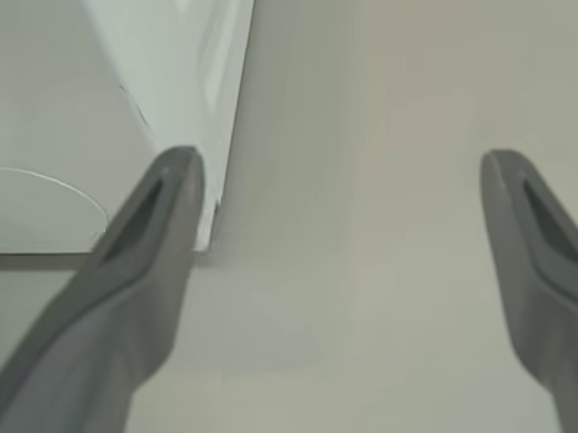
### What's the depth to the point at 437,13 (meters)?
0.650 meters or so.

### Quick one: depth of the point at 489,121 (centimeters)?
Roughly 57.5 centimeters from the viewpoint.

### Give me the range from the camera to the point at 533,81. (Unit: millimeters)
The camera is 592 millimeters from the point at 533,81.

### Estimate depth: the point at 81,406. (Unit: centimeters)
It's 7.0 centimeters away.

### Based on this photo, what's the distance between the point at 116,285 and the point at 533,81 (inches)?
Looks like 22.6 inches.

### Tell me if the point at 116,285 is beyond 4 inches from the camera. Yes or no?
no

